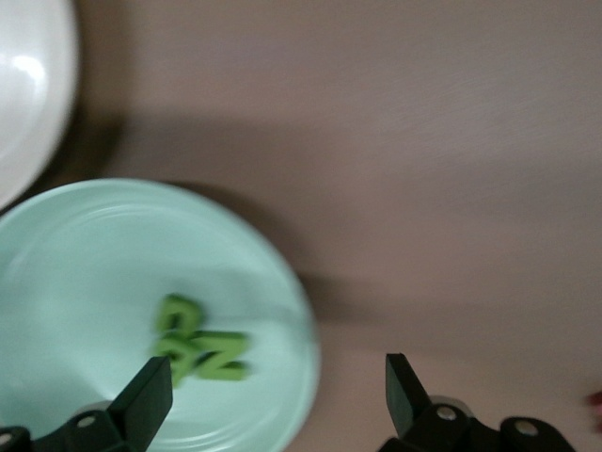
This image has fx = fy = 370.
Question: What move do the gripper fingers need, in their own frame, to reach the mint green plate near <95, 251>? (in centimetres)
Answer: left by 10.8, up by 4.0 and forward by 5.1

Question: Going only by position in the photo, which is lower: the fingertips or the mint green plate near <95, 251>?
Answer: the fingertips

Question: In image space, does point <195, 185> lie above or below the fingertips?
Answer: above

